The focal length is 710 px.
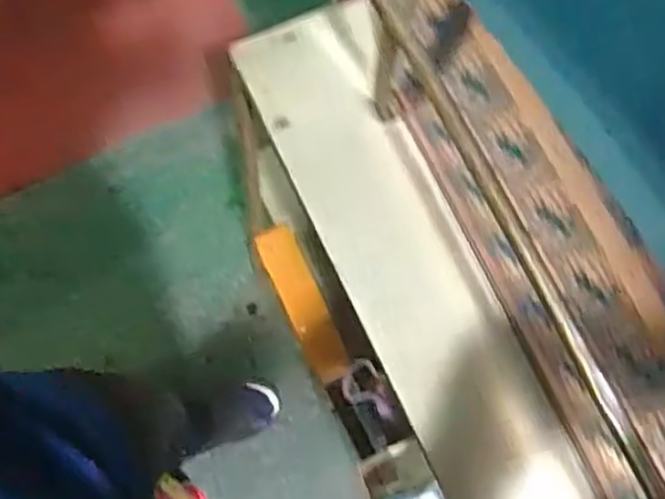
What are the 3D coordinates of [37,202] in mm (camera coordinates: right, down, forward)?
(-624, -97, 1479)

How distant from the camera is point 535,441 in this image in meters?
0.583

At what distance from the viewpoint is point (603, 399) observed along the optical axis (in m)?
0.405

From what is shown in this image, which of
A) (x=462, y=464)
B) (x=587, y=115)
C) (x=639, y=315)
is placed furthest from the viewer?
(x=587, y=115)

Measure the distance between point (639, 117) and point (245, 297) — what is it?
2.850 ft

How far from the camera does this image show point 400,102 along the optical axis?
0.633 meters

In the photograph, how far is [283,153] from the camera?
2.135ft

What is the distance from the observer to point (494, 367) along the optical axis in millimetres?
605

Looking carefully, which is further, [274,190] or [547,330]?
[274,190]

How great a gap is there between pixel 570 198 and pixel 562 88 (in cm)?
33.9

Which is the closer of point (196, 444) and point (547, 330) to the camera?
point (547, 330)

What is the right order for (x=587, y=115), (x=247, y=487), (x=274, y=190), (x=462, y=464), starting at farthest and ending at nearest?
(x=247, y=487) → (x=274, y=190) → (x=587, y=115) → (x=462, y=464)

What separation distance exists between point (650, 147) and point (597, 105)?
74 millimetres

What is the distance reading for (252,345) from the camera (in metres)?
1.411

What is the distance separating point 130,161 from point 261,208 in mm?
563

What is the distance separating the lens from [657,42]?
70.2 cm

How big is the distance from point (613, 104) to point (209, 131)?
0.966 meters

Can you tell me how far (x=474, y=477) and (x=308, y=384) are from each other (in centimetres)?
79.2

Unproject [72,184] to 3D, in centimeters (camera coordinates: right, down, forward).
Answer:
(-54.9, -13.4, 148.1)

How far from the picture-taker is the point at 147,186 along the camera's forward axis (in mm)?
1588

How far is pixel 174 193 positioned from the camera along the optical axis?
158.7 cm

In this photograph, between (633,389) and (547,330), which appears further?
(547,330)

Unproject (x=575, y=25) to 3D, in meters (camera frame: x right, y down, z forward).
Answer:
(0.225, -0.208, 0.690)
